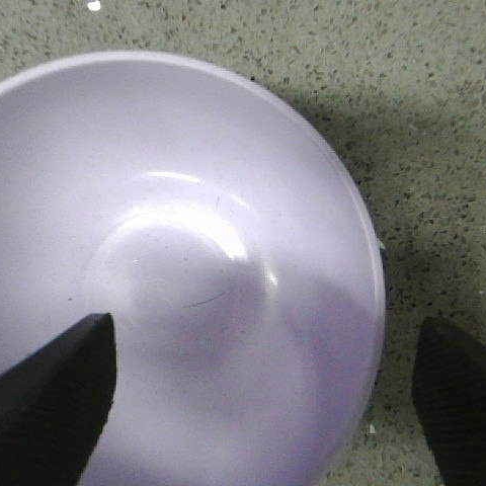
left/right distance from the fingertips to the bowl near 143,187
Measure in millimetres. 43 millimetres to the left
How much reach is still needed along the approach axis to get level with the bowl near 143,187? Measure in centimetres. 6.8 centimetres
